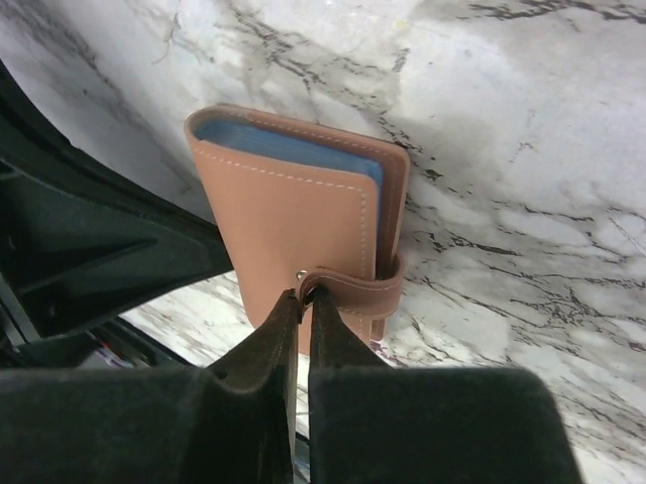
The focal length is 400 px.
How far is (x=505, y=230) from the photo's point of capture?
12.0 centimetres

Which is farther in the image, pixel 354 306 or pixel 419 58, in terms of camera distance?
pixel 354 306

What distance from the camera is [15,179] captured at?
0.434ft

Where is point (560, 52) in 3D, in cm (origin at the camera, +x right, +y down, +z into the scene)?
(5.1, -4.2, 8.5)

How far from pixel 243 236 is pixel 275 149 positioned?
0.113ft

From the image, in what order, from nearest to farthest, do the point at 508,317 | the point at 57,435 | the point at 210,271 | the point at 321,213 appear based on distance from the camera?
the point at 57,435 → the point at 321,213 → the point at 508,317 → the point at 210,271

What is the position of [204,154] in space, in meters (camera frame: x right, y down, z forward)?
(-0.038, -0.028, 0.123)

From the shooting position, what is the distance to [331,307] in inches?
4.77

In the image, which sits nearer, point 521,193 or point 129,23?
point 521,193

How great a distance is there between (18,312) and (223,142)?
0.10m

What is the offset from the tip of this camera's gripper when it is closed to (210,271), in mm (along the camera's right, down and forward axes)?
(-45, -8, 26)

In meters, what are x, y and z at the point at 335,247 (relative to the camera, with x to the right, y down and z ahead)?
(0.003, 0.001, 0.128)

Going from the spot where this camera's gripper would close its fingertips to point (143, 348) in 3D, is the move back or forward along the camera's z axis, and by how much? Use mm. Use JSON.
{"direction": "forward", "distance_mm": 274}

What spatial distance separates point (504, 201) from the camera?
114 millimetres

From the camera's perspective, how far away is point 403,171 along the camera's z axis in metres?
0.12

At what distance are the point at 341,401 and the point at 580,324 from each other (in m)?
0.13

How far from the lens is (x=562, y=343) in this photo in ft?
0.46

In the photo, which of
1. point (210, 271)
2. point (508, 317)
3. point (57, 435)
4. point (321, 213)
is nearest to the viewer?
point (57, 435)

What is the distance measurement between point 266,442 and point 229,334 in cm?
22.4

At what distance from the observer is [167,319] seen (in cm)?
33.1

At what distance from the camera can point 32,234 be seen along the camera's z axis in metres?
0.14

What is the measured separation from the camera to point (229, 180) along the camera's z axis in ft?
0.41

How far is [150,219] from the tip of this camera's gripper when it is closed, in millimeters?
70

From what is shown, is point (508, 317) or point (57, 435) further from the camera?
point (508, 317)

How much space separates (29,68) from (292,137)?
0.485 ft

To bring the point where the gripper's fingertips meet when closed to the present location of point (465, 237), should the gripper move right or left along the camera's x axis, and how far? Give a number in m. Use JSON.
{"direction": "right", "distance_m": 0.051}

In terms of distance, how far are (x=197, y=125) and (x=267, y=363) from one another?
8.8 cm
